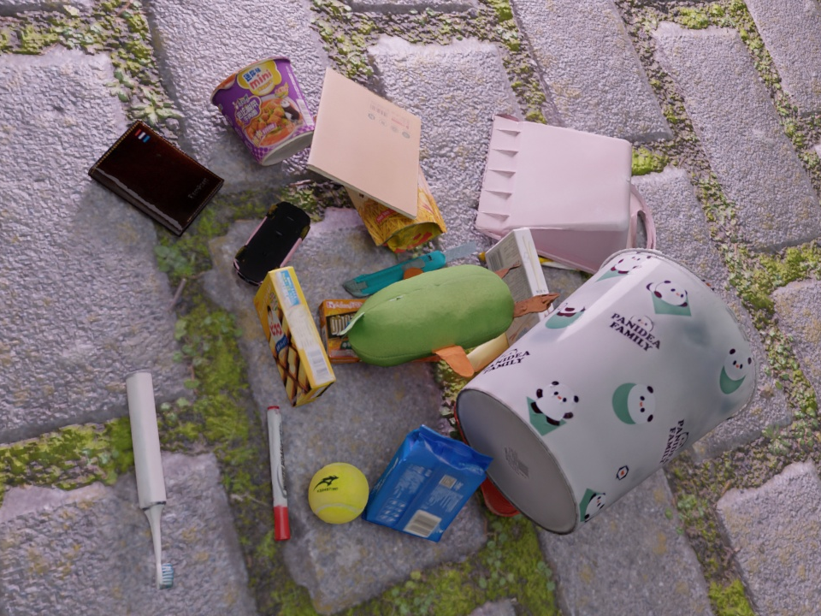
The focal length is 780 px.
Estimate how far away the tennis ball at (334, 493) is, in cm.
85.1
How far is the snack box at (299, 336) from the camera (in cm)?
87.8
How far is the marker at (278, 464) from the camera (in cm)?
85.6
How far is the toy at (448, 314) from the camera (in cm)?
90.8
